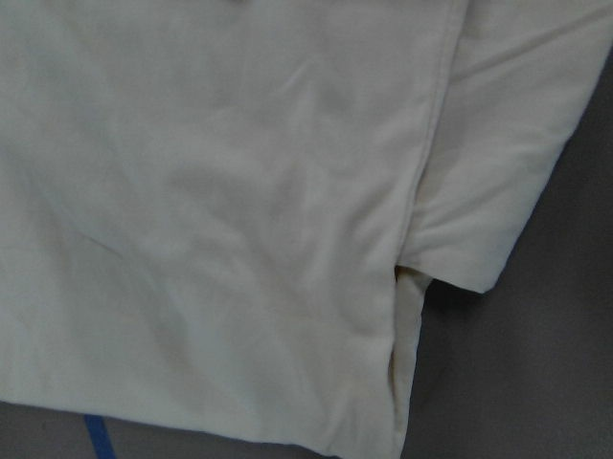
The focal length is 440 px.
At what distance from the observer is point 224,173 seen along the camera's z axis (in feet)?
0.62

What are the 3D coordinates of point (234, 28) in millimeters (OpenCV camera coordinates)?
(-31, -83, 184)

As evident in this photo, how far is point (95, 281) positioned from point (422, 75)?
169mm

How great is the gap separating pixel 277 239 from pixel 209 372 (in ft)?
0.22

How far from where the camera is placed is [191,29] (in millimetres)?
186

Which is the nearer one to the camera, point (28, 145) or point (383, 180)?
point (383, 180)

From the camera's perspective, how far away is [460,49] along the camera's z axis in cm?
17.3

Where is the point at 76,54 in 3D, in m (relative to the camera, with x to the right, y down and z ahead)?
(-0.102, -0.077, 0.194)

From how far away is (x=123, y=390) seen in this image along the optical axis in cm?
20.4

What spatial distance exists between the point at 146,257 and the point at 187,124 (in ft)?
0.20

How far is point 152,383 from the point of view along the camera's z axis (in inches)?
7.95

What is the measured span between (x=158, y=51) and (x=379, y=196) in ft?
0.37

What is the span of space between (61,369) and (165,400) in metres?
0.05

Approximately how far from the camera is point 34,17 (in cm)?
19.7

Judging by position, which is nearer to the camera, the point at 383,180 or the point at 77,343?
the point at 383,180

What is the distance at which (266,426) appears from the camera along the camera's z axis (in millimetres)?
195

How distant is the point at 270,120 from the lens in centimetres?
18.5

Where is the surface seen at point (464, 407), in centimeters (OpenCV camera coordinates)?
(6.5, 7.5, 18.3)

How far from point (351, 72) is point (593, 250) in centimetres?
11.8

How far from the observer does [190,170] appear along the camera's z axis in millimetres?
193
